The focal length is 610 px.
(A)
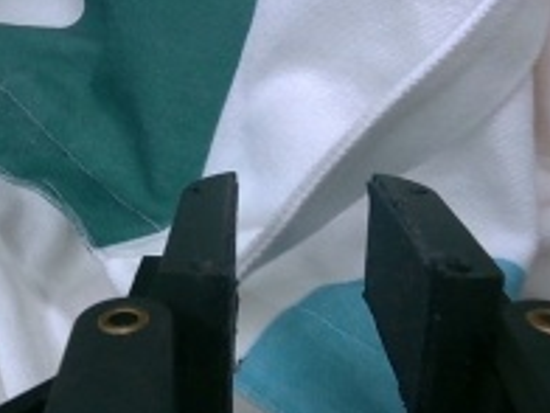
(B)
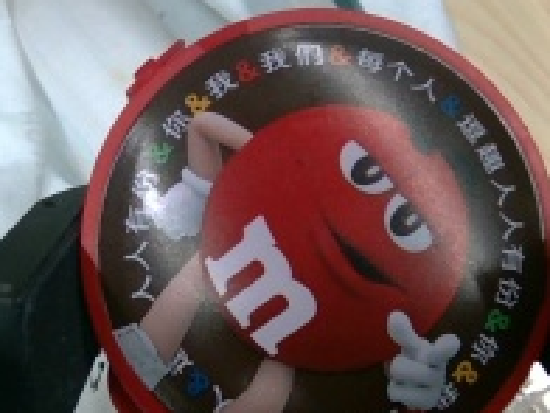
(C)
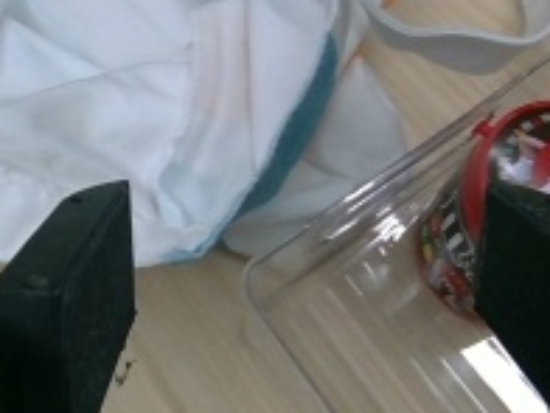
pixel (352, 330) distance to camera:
26 centimetres
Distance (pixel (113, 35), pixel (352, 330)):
18 centimetres
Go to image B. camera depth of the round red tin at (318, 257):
8 centimetres
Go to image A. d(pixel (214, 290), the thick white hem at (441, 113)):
7 centimetres
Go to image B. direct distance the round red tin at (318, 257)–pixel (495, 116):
3 centimetres
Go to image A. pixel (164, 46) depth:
17 centimetres
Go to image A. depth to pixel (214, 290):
8 centimetres
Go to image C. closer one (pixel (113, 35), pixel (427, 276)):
pixel (427, 276)
